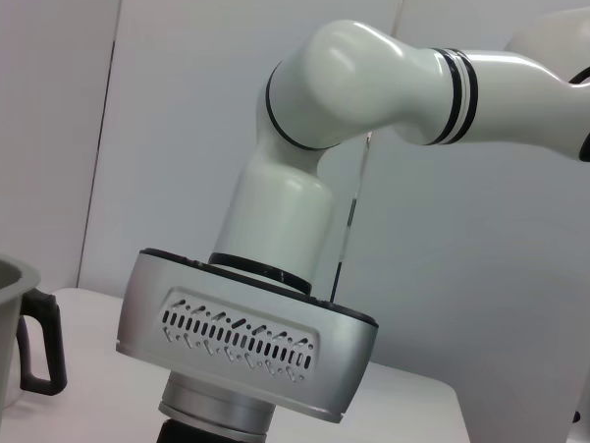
By what amount is pixel [189, 31] deeper than pixel [420, 435]?
(A) 20.1 cm
(B) 57.5 cm
(C) 97.2 cm
(D) 34.0 cm
Answer: A
Depth reading at pixel [87, 178]?
(A) 89.0 cm
(B) 44.1 cm
(C) 62.6 cm
(D) 126.6 cm
Answer: A
Distance of pixel [519, 73] from the lens?
(A) 15.3 cm
(B) 38.4 cm
(C) 24.2 cm
(D) 9.6 cm
Answer: B
Estimate the distance from the camera to pixel [499, 210].
(A) 47.3 cm
(B) 86.5 cm
Answer: B
What is the direct line distance between pixel [87, 178] and pixel [499, 210]?
(A) 60.2 cm
(B) 40.0 cm
(C) 17.6 cm
(D) 26.6 cm
Answer: A
Is pixel [151, 334] farther from the camera than pixel [507, 67], or is it the other way around?
(A) pixel [507, 67]
(B) pixel [151, 334]
Answer: A
